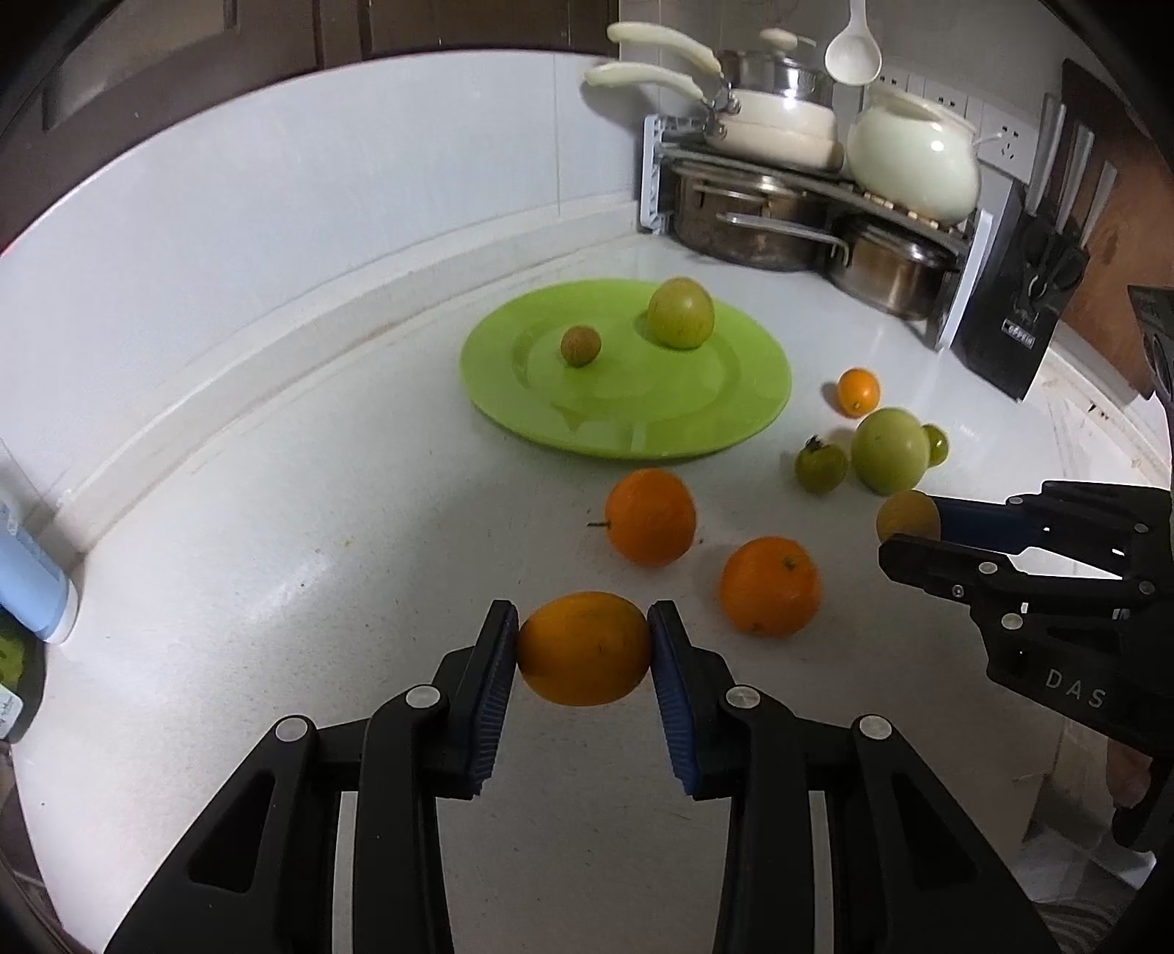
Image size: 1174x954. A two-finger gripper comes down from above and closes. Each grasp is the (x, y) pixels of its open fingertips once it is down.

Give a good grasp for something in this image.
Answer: [[701, 561], [822, 643]]

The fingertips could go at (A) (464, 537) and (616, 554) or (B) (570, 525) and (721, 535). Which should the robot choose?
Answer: B

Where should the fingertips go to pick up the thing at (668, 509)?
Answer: [[582, 526], [714, 549]]

